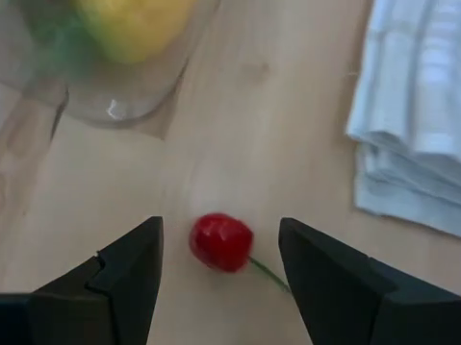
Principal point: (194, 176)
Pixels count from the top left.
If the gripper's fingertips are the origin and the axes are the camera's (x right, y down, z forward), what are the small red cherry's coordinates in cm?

(0.0, 0.3, 0.3)

